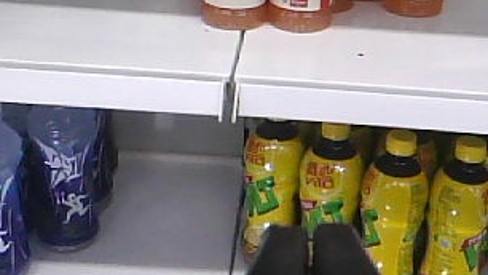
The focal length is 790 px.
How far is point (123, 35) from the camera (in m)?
0.732
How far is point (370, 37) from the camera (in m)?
0.771
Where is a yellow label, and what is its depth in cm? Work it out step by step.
Pixel: (393, 207)
Opposite edges: (362, 222), (417, 230)
Size in the image = sqrt((417 - 362)^2 + (230 - 222)^2) = 56 px
Actual size ≈ 5.7 cm
Depth = focal length * actual size / size in the image = 790 * 5.7 / 56 = 80.4 cm
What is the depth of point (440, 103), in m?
0.666
